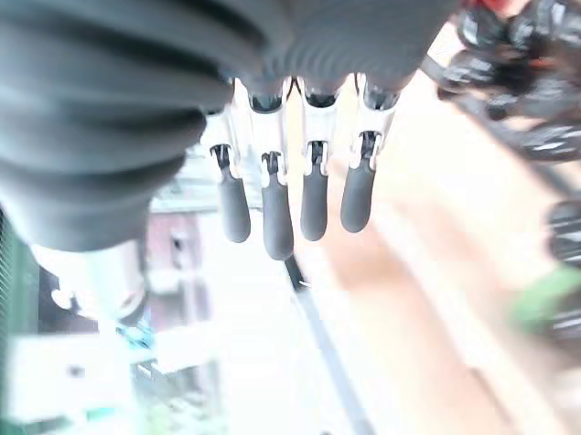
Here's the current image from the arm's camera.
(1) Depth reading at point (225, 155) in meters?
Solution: 0.122 meters
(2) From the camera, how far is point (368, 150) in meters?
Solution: 0.120 meters
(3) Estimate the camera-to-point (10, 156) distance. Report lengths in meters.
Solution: 0.049 meters
